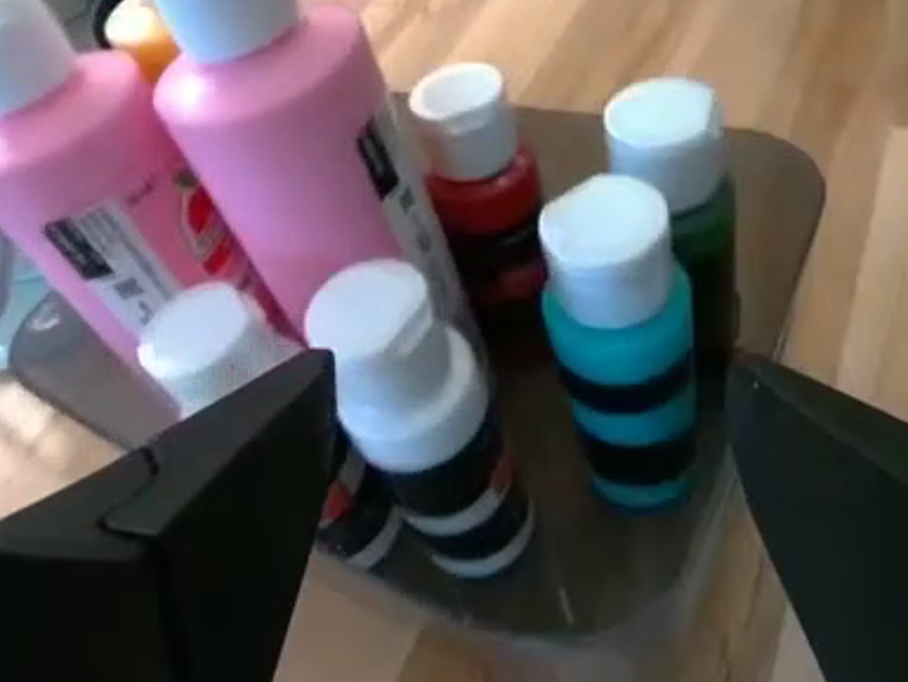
If the pink bottle near (274, 109) were picked up and set down at the small blue bottle near (619, 324), it would have traveled across the image to the right.
The white cap near (604, 225), when compared with the pink bottle near (274, 109) in the photo, sits on the right.
The white cap near (604, 225) is the target; the vertical direction the pink bottle near (274, 109) needs to travel in the image is down.
The vertical direction in the picture that takes the small blue bottle near (619, 324) to the pink bottle near (274, 109) is up.
